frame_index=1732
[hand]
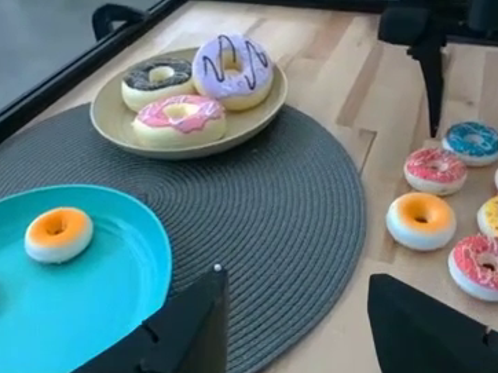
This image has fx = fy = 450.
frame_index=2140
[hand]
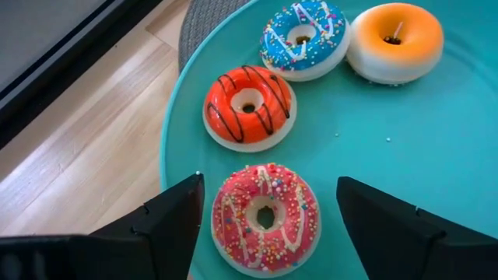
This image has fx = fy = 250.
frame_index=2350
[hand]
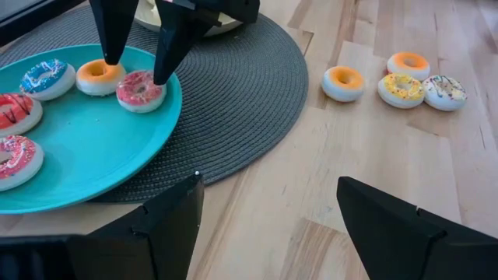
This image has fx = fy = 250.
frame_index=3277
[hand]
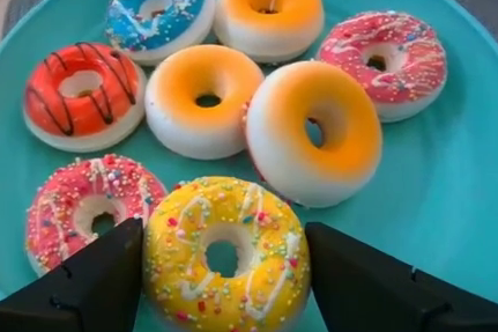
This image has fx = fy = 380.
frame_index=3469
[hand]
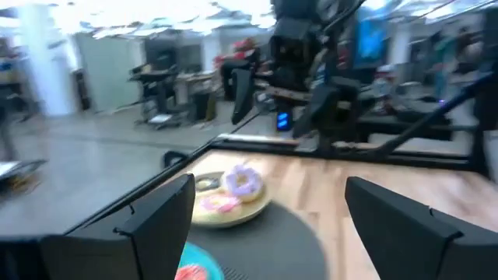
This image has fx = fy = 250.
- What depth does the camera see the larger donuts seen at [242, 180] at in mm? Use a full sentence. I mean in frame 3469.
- In camera coordinates, the larger donuts seen at [242, 180] have a depth of 501 mm.
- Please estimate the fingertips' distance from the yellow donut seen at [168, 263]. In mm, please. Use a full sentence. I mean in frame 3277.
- The Euclidean distance from the gripper fingertips to the yellow donut seen at [168, 263] is 25 mm.
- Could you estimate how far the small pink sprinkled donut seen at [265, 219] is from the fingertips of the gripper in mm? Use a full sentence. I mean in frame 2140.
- From the fingertips, the distance to the small pink sprinkled donut seen at [265, 219] comes to 18 mm.
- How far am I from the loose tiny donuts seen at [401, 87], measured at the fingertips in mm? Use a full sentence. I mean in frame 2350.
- From the fingertips, the distance to the loose tiny donuts seen at [401, 87] comes to 257 mm.
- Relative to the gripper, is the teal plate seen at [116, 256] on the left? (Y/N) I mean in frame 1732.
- Y.
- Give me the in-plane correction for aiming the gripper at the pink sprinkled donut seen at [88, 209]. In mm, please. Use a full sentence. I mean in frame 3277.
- The lateral and vertical move bringing the gripper in line with the pink sprinkled donut seen at [88, 209] is 45 mm left and 1 mm up.
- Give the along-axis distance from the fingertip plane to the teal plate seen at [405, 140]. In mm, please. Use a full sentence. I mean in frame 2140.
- The teal plate seen at [405, 140] lies ahead of the gripper tips, along the gripper axis, by 25 mm.
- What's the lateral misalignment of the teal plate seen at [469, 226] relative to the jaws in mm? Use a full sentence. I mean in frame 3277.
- The side offset from the fingertips to the teal plate seen at [469, 226] works out to 77 mm right.
